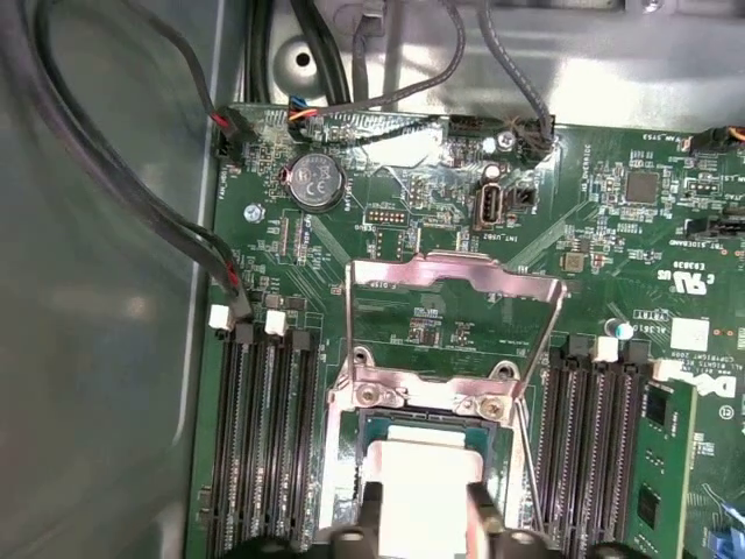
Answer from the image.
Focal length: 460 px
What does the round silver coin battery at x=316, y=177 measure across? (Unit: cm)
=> 2.1
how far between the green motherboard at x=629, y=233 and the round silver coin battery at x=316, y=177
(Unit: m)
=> 0.121
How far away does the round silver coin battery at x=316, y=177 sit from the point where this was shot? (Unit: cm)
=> 17.0
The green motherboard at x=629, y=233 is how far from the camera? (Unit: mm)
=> 175
